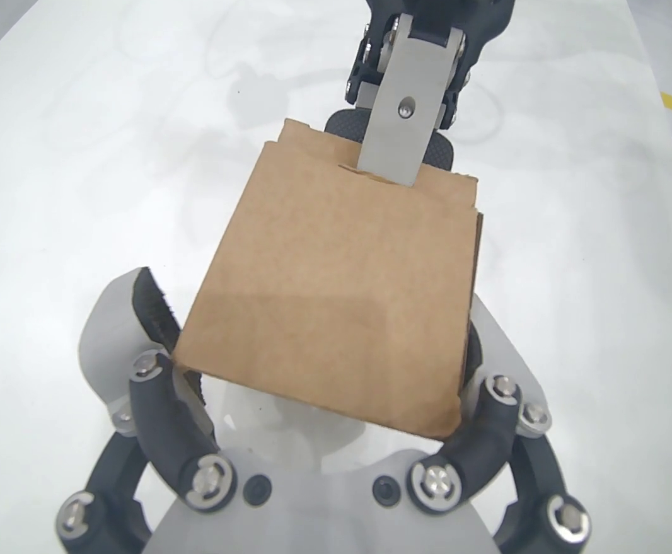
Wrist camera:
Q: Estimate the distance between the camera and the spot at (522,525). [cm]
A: 6.4
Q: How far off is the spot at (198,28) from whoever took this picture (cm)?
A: 22.8
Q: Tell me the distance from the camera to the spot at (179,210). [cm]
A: 17.9
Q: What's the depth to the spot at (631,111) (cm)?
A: 27.5
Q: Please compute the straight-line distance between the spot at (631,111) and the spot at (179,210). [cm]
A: 41.1
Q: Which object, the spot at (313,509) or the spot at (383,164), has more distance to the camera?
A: spot at (383,164)
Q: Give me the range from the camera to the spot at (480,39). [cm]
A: 9.5
